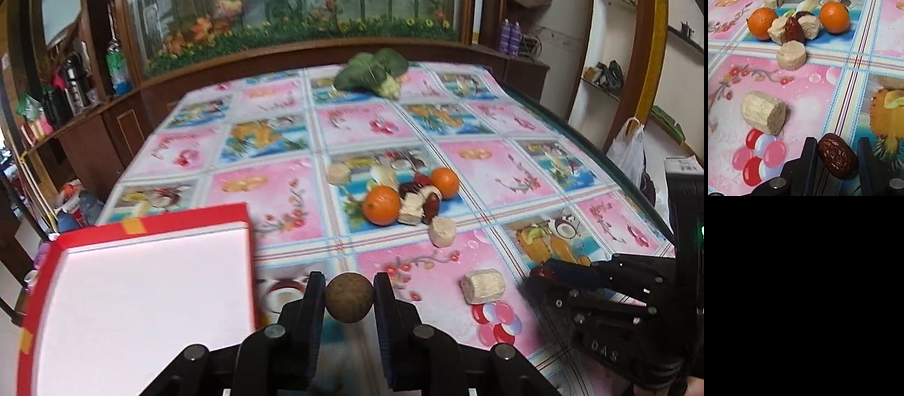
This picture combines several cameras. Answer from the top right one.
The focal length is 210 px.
Operator: Before I do anything, I need to know how wide the wrinkled red date at (838, 156) is.
Robot: 1.7cm
Operator: Estimate the actual length of the wrinkled red date at (838, 156).
Robot: 2.8cm
Operator: Distance of the wrinkled red date at (838, 156) from the lens?
Robot: 10.8cm
